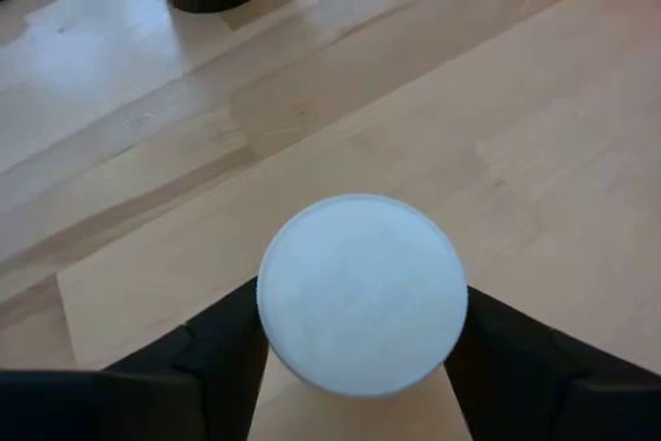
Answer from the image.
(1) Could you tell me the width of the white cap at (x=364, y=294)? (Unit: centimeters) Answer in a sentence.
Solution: For the white cap at (x=364, y=294), the width is 4.2 cm.
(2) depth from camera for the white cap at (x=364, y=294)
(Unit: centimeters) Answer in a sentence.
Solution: The white cap at (x=364, y=294) sits 8.0 cm from the camera.
